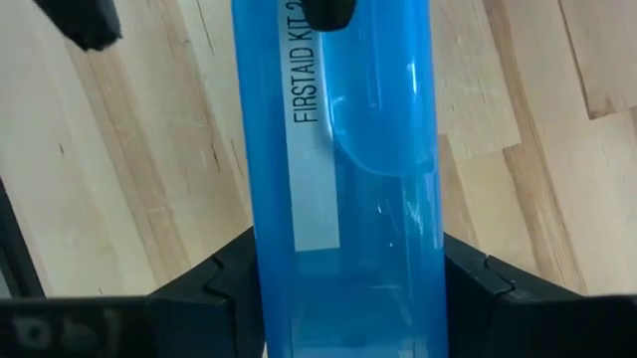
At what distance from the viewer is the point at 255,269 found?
73 mm

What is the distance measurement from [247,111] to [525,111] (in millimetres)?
196

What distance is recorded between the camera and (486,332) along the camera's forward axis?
2.46 inches

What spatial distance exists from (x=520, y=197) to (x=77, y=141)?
28.2 cm

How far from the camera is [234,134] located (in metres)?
0.20

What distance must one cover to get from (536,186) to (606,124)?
0.06 metres

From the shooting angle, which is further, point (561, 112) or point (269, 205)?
point (561, 112)

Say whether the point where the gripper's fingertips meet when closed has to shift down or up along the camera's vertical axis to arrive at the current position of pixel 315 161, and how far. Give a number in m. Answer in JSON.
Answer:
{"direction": "up", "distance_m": 0.022}

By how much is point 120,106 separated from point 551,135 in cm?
27.0

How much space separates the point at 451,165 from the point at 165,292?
0.604 ft

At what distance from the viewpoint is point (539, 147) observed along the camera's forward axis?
0.660ft

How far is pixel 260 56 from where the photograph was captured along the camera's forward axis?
0.225 ft

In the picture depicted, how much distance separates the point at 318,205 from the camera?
69mm

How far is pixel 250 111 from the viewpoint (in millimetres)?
70

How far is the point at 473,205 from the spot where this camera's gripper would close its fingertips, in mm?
129

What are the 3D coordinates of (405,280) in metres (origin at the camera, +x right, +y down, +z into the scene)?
(0.019, 0.022, 0.070)

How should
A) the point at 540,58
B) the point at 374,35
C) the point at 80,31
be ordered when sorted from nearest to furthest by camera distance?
the point at 80,31, the point at 374,35, the point at 540,58

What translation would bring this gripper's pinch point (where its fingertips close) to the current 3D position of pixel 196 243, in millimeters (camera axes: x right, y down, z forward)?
(-87, 22, 98)

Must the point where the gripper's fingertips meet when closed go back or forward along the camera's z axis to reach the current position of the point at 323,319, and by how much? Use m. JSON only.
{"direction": "back", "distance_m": 0.039}

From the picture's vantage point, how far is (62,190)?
0.20 m

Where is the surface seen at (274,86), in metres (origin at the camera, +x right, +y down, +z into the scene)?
(-0.009, -0.020, 0.068)

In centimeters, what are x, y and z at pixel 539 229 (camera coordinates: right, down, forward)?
(14.2, 3.1, 20.4)

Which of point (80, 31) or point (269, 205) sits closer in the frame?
point (80, 31)

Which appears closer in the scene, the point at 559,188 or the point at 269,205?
the point at 269,205

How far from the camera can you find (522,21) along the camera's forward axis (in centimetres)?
19.7

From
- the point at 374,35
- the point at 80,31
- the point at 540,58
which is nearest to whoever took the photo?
the point at 80,31
